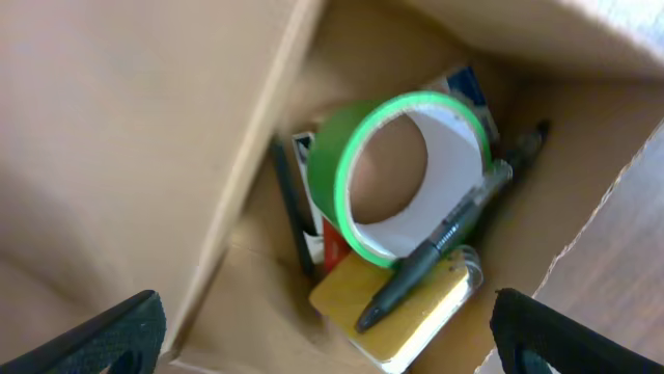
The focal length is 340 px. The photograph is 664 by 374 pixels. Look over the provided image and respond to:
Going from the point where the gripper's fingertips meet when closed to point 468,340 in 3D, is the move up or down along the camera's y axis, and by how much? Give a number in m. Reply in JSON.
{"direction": "down", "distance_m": 0.041}

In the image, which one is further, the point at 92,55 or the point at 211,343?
the point at 211,343

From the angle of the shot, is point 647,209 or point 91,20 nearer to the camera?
point 91,20

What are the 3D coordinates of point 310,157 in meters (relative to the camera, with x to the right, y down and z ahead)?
(-0.013, -0.017, 0.191)

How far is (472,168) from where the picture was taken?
182mm

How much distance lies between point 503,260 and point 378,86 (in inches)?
4.75

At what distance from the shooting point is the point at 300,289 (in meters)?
0.222

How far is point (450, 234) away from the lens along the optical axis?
0.171 meters

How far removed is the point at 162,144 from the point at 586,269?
307 millimetres

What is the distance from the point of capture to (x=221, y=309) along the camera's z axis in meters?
0.179

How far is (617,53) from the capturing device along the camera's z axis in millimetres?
120

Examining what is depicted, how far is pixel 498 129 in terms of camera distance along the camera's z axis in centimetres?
21.4

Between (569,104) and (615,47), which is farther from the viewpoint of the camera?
(569,104)

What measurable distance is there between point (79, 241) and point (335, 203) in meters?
0.113

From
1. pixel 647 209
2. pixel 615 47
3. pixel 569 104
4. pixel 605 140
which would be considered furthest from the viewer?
pixel 647 209

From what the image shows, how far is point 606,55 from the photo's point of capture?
4.93 inches

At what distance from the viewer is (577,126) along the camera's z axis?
155 millimetres

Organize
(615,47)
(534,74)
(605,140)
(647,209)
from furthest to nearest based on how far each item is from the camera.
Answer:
(647,209) → (534,74) → (605,140) → (615,47)

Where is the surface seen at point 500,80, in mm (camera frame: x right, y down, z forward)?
(104, -67, 209)

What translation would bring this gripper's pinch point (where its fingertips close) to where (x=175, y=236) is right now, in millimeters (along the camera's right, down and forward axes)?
(-62, -14, 40)

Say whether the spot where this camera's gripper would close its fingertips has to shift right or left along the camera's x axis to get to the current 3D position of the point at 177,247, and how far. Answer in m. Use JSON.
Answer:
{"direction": "left", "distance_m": 0.062}

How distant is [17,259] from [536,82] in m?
0.282

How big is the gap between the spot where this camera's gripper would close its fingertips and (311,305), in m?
0.122

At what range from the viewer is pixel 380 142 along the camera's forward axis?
21.9 cm

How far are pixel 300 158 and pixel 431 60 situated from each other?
0.326ft

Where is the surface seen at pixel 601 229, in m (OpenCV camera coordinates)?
(0.202, 0.031, 0.251)

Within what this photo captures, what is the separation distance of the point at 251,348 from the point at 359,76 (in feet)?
0.533
